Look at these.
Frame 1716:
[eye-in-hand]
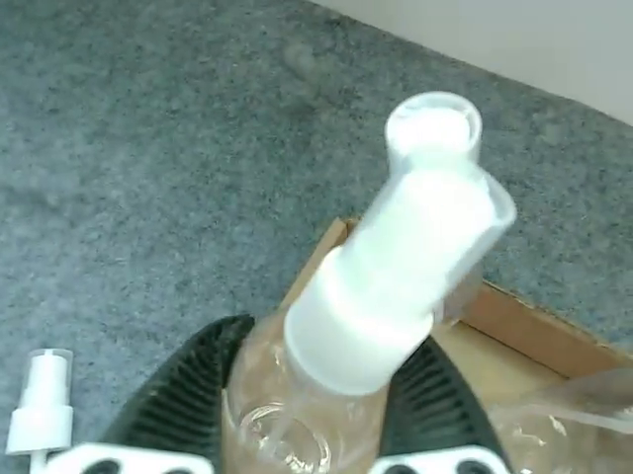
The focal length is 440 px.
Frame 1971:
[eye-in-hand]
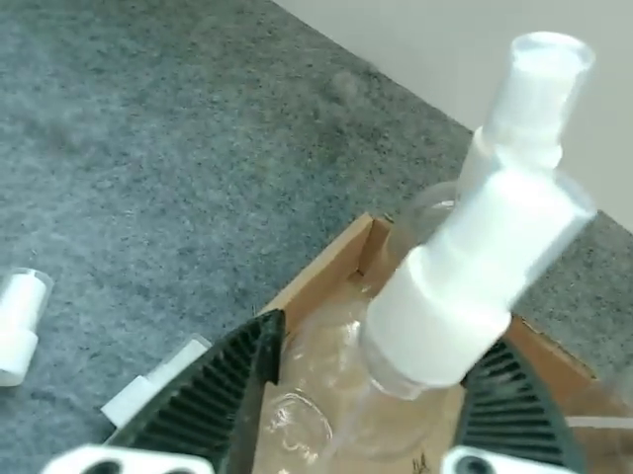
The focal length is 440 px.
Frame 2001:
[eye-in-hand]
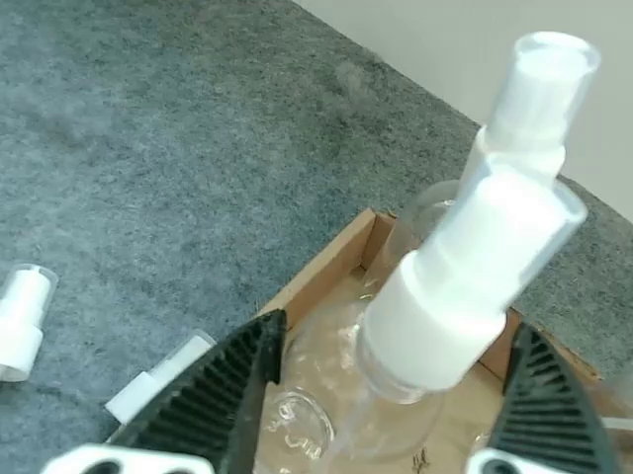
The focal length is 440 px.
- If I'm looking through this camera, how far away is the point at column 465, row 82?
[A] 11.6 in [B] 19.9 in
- [A] 11.6 in
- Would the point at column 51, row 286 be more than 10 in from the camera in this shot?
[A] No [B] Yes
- [A] No
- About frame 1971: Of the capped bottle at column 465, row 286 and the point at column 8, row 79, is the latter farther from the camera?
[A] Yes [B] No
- [A] Yes
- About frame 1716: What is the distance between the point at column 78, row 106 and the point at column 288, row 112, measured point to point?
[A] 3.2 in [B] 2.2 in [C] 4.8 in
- [C] 4.8 in
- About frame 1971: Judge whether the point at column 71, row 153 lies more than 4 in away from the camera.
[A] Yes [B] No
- [A] Yes
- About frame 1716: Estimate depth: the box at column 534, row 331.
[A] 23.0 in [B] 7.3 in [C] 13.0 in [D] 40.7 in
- [B] 7.3 in
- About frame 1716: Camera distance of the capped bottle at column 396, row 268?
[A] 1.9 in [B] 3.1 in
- [B] 3.1 in
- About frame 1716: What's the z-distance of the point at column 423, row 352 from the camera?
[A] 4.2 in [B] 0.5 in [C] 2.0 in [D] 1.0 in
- [A] 4.2 in
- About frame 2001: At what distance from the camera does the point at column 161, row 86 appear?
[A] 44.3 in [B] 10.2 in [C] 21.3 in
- [B] 10.2 in
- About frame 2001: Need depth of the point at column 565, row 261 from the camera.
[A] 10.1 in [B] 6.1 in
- [A] 10.1 in
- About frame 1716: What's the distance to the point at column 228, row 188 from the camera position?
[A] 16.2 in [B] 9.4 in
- [B] 9.4 in
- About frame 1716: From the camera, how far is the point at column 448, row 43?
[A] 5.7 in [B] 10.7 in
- [B] 10.7 in
